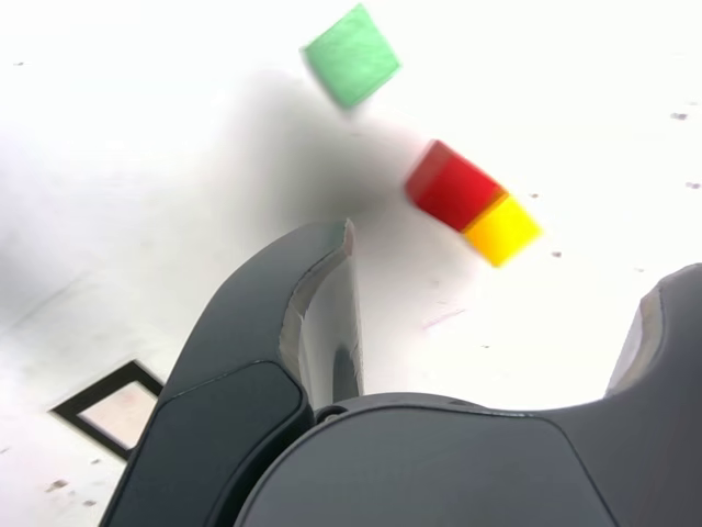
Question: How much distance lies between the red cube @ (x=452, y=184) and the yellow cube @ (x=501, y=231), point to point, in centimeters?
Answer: 4.9 cm

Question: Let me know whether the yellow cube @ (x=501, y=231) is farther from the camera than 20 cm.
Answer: yes

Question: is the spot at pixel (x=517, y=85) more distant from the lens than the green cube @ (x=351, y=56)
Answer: yes

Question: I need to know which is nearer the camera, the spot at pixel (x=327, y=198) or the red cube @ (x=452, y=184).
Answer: the red cube @ (x=452, y=184)

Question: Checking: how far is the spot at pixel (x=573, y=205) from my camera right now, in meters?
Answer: 0.318 m

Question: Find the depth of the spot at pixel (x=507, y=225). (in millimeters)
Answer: 278 mm

